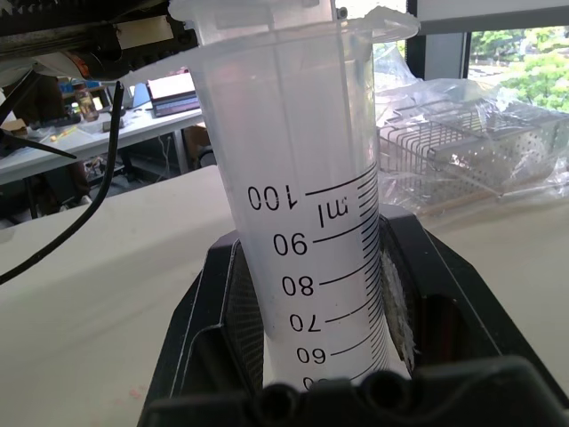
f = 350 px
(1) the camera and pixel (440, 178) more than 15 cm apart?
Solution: yes
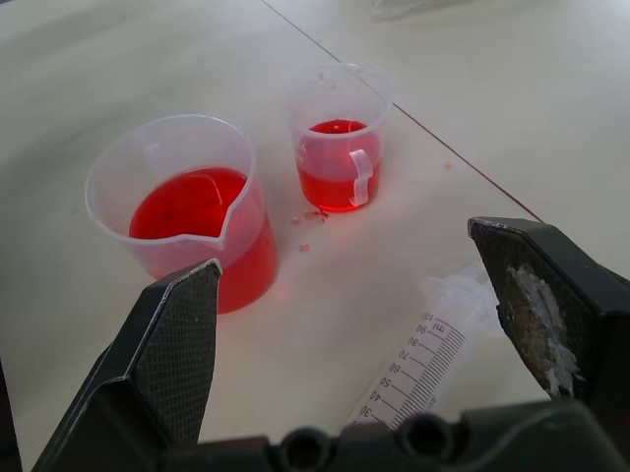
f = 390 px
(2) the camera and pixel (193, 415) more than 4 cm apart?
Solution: yes
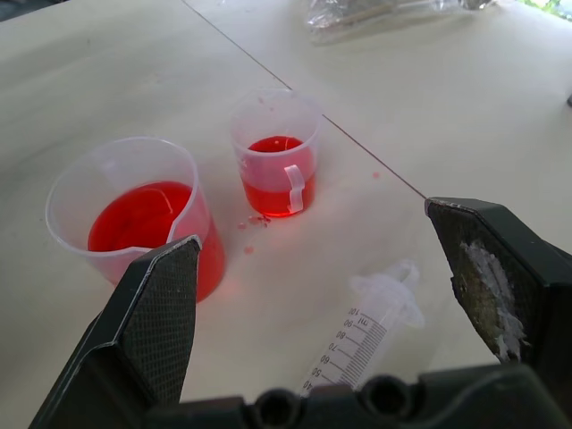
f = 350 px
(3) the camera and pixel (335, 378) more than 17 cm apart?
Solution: yes
